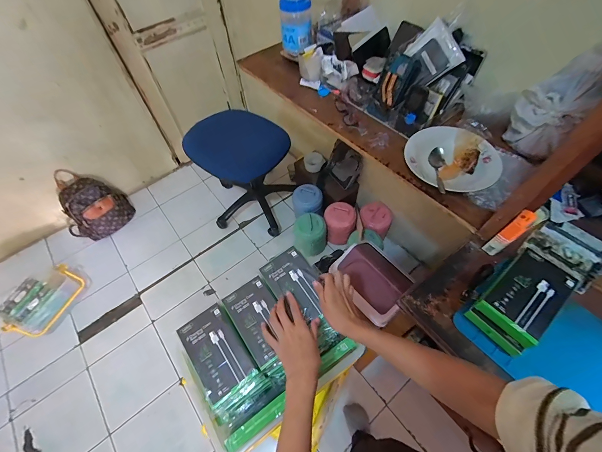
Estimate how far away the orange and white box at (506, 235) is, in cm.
52.9
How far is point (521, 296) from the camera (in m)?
0.461
